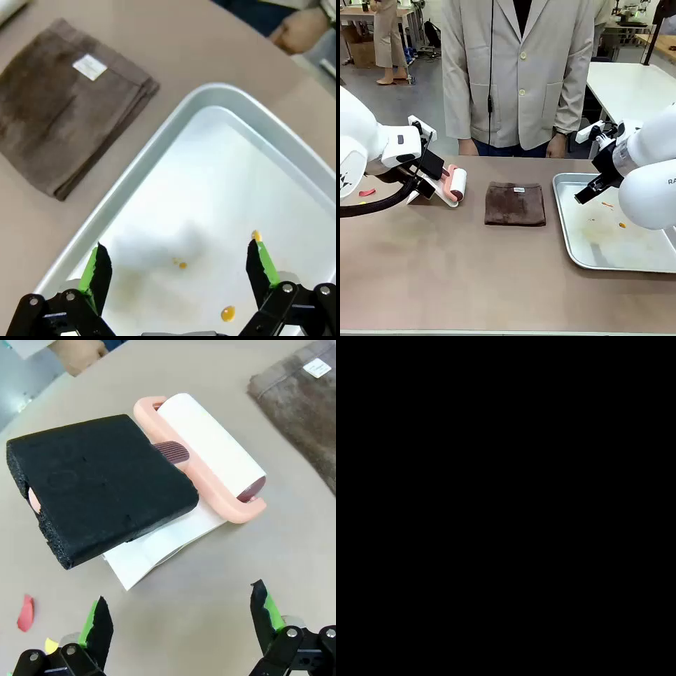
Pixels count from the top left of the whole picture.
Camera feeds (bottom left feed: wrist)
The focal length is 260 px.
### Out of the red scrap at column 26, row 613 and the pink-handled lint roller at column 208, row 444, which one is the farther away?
Looks like the red scrap.

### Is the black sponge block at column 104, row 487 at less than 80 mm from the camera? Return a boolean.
false

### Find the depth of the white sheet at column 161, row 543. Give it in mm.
Approximately 160 mm.

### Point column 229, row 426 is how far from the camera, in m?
About 0.255 m.

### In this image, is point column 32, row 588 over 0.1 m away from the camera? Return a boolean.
true

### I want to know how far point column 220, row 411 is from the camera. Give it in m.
Its depth is about 0.260 m.

